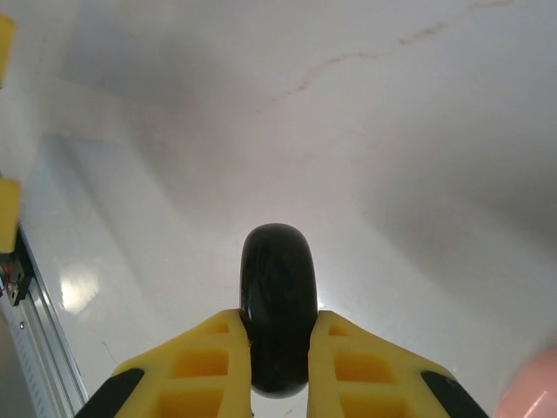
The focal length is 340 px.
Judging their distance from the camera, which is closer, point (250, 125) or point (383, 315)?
point (383, 315)

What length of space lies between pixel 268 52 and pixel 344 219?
0.339ft

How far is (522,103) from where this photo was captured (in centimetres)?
12.1

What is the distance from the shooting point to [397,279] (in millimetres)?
149

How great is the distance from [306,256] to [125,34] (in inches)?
11.10

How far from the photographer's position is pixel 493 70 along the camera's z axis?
0.414ft

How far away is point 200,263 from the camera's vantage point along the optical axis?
8.94 inches

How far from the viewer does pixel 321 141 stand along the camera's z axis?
0.17m

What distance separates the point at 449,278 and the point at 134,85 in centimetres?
26.3

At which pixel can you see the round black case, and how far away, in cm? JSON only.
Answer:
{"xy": [277, 271], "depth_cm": 8.5}

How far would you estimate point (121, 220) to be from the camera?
288 mm

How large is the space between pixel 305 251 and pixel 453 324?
8.4 centimetres

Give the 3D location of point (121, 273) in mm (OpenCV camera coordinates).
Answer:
(-132, 56, 290)

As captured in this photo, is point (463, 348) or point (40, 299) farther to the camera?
point (40, 299)

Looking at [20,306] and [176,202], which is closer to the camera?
[176,202]

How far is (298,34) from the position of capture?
0.586 feet

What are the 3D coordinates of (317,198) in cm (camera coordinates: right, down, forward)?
(2.1, -0.5, 17.3)

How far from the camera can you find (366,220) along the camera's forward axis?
15.7 centimetres
